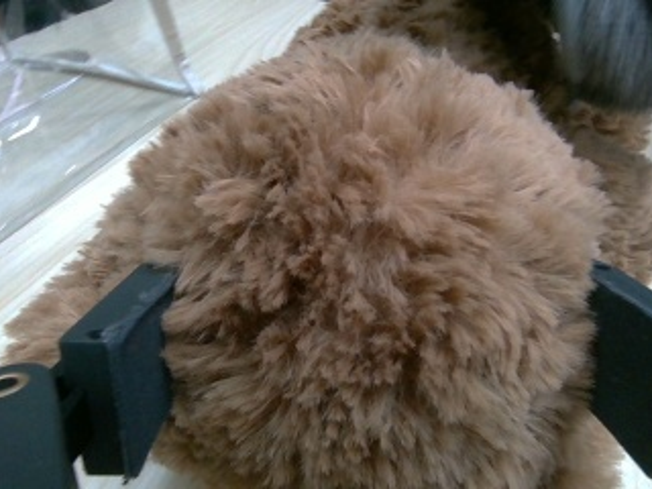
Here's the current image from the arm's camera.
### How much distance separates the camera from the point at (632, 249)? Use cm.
The point at (632, 249) has a depth from the camera of 12.5 cm.

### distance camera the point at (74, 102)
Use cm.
Relative to the camera, the point at (74, 102) sits at a depth of 34.2 cm.

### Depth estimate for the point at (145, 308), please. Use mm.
The estimated depth of the point at (145, 308) from the camera is 73 mm.

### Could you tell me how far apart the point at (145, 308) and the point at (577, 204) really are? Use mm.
The point at (145, 308) and the point at (577, 204) sit about 79 mm from each other.

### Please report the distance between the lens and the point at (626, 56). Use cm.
In camera coordinates, the point at (626, 56) has a depth of 12.4 cm.

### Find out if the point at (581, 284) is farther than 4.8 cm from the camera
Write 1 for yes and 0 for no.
1

